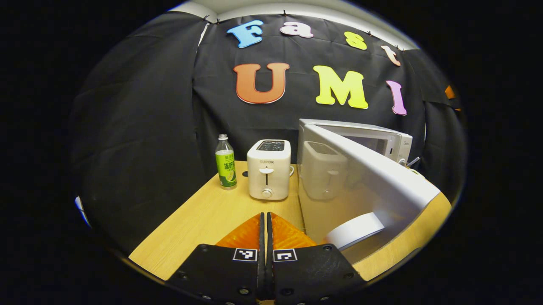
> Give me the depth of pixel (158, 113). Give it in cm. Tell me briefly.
About 45.8cm.
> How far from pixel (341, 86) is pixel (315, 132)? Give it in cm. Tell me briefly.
Just about 62.4cm.
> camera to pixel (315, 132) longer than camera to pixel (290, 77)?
no
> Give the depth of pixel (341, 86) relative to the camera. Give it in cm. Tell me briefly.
Approximately 61.3cm.
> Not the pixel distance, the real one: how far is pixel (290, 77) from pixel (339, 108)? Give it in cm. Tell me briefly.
Close to 33.7cm.
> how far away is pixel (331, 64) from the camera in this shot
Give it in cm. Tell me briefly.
Looks like 57.6cm.
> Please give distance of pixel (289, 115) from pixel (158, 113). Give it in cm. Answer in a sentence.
I'd say 67.7cm.
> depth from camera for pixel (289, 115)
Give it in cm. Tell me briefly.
Maybe 68.1cm.
